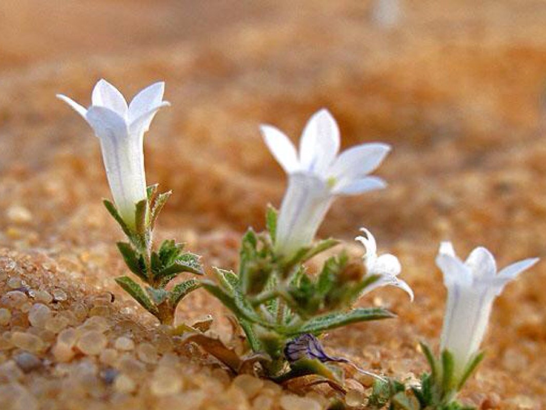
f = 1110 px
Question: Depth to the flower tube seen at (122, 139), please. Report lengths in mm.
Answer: 63

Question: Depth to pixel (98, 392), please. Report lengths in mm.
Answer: 58

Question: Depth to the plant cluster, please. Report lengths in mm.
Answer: 59

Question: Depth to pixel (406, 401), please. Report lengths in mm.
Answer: 61

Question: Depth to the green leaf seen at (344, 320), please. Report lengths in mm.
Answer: 62

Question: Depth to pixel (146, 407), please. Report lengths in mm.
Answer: 57

